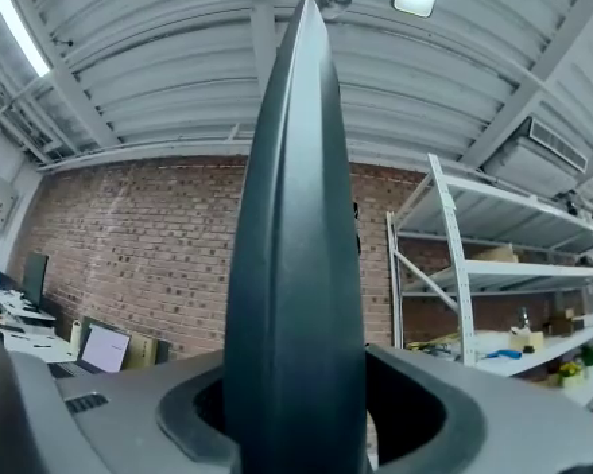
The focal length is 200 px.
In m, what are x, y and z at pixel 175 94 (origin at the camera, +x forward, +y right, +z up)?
(1.520, -1.120, 1.294)

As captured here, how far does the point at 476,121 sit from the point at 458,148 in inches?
14.10

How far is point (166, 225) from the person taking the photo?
145.3 cm

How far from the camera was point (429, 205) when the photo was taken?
99.2cm

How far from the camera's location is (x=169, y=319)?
1174mm

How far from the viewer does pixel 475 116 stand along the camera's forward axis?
1.258 metres

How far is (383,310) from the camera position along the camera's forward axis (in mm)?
1159

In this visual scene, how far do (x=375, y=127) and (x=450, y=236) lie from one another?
1.435 meters

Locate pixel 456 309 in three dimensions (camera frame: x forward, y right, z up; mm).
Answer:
(597, 596, -269)

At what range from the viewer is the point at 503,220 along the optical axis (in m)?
0.946

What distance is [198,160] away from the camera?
1709 mm

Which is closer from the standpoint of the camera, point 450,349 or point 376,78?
point 450,349

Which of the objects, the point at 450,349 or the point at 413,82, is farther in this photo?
the point at 413,82

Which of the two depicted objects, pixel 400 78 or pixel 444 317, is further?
pixel 400 78

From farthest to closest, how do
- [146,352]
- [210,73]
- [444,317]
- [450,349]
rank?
[210,73] → [444,317] → [146,352] → [450,349]

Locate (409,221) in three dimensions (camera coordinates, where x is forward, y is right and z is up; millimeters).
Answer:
(1190, 726, 107)

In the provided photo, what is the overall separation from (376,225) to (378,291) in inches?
19.11

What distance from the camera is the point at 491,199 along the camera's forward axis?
0.804 m

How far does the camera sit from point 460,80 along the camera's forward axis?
1.045m

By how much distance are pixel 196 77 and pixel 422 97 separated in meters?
1.867

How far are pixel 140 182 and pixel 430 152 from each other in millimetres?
2863

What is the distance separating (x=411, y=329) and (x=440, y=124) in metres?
1.776

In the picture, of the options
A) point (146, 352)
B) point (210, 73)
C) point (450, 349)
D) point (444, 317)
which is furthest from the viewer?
point (210, 73)
